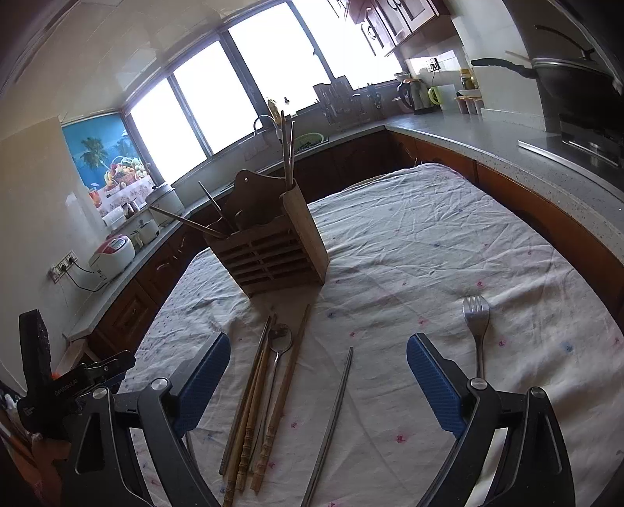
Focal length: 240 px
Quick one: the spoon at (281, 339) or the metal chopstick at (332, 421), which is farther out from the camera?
spoon
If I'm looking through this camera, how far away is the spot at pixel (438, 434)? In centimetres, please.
13.3
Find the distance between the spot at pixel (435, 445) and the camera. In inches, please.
5.0
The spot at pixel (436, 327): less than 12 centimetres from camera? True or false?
false
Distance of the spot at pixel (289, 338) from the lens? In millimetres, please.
274
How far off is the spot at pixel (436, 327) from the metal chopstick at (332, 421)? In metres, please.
0.134
